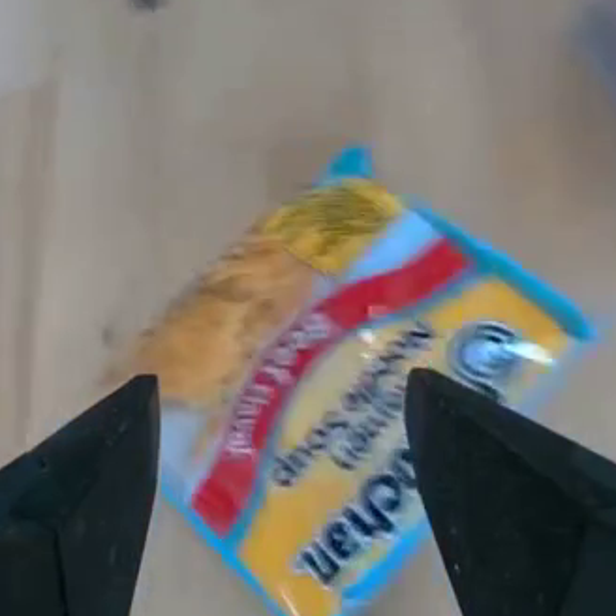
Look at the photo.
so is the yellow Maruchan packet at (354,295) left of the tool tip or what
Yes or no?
No
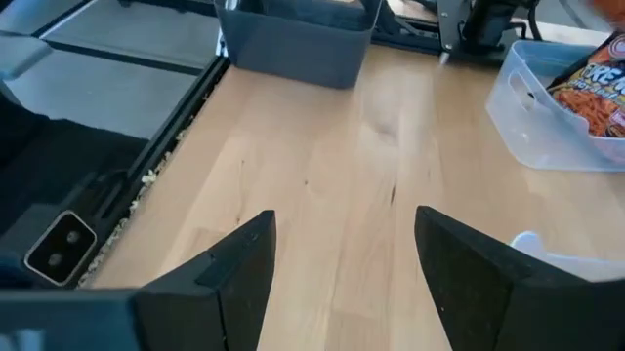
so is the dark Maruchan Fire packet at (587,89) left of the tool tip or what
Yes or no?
No
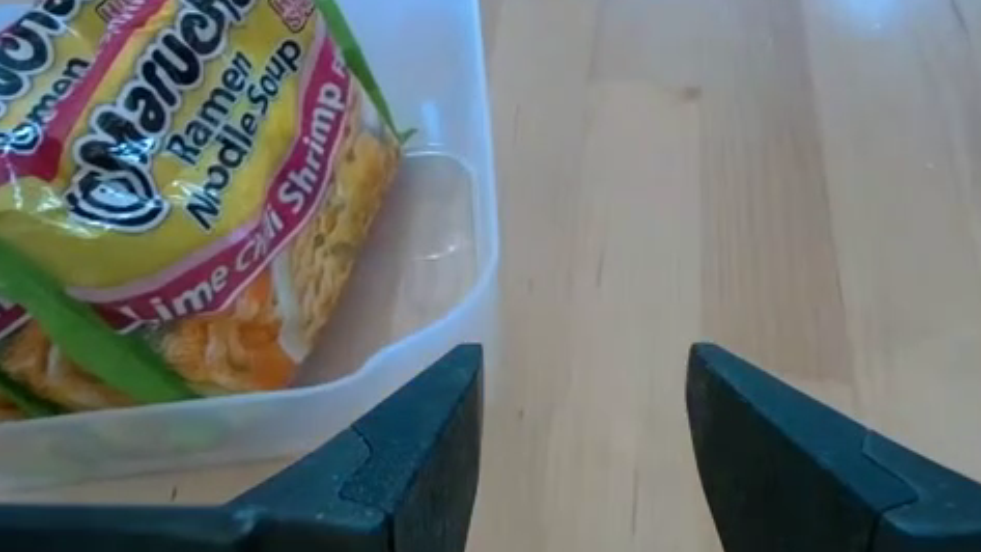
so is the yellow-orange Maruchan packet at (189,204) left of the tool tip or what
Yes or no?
Yes
